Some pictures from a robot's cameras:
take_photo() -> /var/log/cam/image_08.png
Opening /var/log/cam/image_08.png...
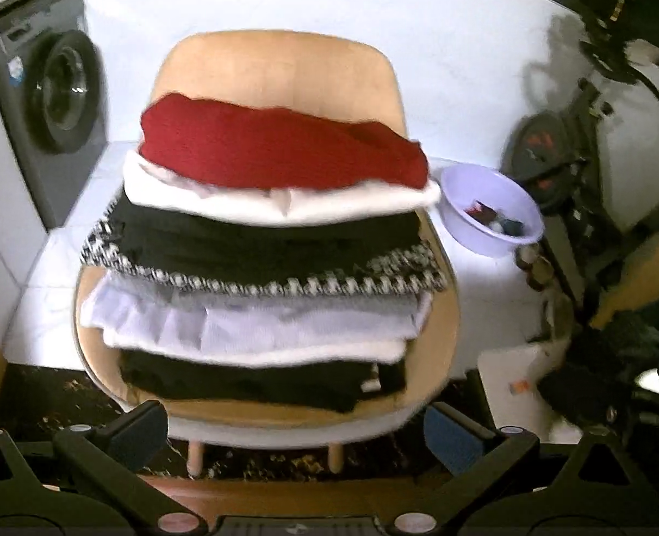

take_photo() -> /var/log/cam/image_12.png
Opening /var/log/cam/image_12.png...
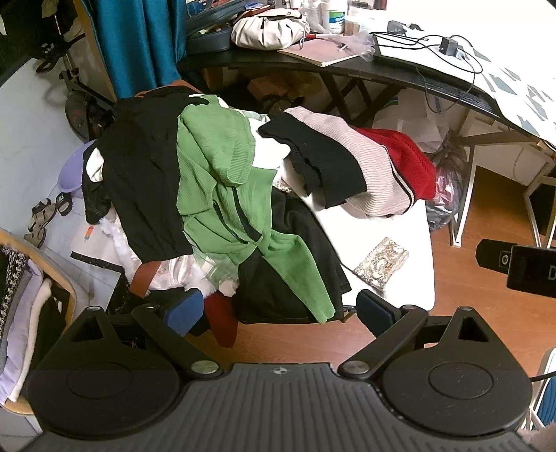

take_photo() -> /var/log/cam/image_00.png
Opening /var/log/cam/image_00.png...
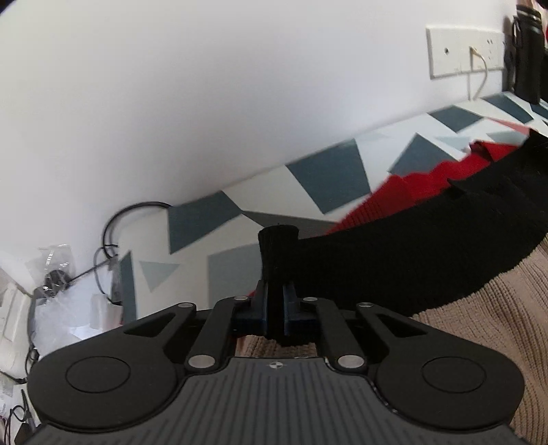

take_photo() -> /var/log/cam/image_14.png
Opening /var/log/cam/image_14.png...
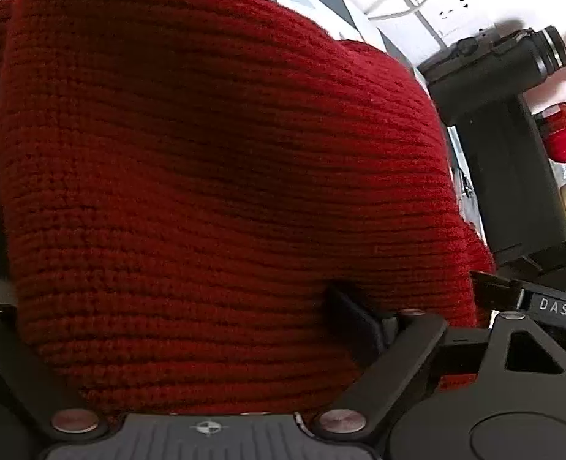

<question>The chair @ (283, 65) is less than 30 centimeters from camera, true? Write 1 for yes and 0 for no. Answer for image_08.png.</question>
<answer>0</answer>
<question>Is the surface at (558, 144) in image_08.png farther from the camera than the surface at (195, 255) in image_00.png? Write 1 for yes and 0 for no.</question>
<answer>1</answer>
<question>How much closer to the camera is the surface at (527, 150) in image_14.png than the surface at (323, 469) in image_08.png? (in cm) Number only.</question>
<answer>15</answer>
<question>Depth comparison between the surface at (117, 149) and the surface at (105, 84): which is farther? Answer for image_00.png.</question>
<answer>surface at (117, 149)</answer>
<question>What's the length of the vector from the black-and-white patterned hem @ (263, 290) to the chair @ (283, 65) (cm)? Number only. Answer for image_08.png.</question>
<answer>38</answer>
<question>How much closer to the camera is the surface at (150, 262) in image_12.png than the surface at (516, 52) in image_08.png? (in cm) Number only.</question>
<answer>101</answer>
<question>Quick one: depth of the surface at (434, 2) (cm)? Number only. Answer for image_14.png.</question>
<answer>60</answer>
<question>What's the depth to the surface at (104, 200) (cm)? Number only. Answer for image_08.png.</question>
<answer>134</answer>
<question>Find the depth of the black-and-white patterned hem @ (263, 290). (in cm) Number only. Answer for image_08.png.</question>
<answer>45</answer>
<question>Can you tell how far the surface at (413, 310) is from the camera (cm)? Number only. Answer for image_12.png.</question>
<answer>9</answer>
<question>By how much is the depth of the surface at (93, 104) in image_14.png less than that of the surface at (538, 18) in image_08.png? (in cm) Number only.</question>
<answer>124</answer>
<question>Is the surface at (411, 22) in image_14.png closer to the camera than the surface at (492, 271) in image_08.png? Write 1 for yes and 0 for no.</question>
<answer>1</answer>
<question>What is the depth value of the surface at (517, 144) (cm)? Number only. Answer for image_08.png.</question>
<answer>171</answer>
